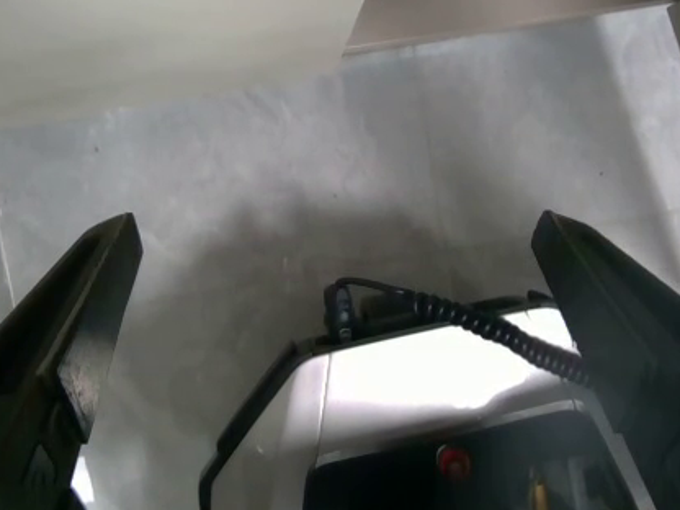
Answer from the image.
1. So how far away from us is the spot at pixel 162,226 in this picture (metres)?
0.66 m
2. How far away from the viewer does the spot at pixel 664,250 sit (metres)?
0.75 m
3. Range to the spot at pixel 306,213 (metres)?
0.69 m
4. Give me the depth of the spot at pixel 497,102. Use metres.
0.71 m
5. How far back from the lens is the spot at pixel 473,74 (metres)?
0.70 m
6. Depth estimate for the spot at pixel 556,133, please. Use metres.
0.72 m
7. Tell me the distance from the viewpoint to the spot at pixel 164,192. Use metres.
0.66 m
